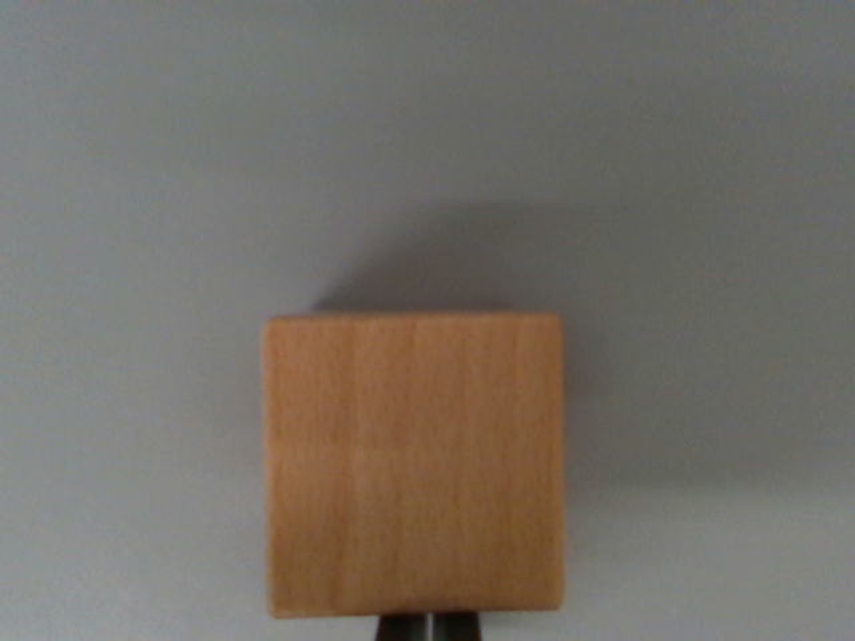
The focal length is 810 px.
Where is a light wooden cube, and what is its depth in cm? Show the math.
Position in the image: (414, 426)
Edge pixels: (411, 313), (419, 611)
Size in pixels = √((419 - 411)² + (611 - 313)²) = 298 px
Real size ≈ 4.3 cm
Distance = focal length · real size / size in pixels = 810 · 4.3 / 298 = 11.7 cm
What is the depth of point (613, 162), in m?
0.156
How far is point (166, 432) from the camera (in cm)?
15.7
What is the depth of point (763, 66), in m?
0.156
